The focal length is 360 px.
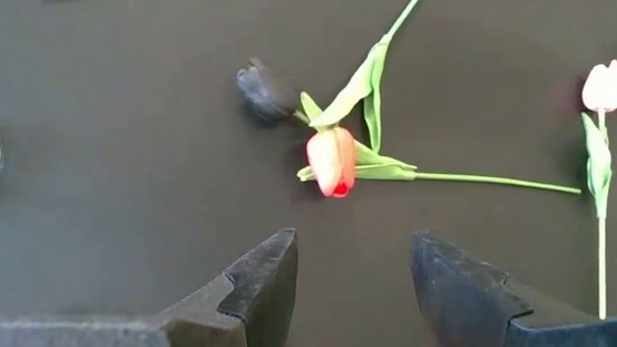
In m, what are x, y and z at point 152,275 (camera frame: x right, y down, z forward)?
(-0.103, 0.067, 0.241)

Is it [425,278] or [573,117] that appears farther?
[573,117]

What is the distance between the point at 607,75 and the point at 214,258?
395 mm

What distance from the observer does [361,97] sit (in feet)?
0.916

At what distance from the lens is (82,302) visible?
230 mm

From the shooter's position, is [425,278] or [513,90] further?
[513,90]

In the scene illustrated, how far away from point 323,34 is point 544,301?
27.3 cm

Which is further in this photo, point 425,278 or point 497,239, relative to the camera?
point 497,239

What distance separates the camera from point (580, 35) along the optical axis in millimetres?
364

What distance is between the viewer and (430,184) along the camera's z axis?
0.975 feet

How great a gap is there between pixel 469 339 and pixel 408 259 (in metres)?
0.222

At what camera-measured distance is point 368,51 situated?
30.3 centimetres

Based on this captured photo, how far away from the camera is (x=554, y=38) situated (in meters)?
0.354

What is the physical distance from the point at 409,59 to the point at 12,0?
288 millimetres

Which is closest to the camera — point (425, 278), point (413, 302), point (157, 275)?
point (425, 278)

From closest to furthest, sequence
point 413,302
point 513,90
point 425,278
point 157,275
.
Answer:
1. point 425,278
2. point 157,275
3. point 413,302
4. point 513,90

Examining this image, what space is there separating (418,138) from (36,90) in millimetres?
277

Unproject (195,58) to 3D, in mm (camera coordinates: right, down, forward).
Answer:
(-82, -84, 270)

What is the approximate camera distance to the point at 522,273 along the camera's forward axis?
0.304 metres

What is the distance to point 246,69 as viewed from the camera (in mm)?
274

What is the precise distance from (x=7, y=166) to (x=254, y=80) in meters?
0.164

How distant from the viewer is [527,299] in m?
0.062

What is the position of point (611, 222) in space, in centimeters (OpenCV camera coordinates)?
(29.8, 4.8, 33.5)
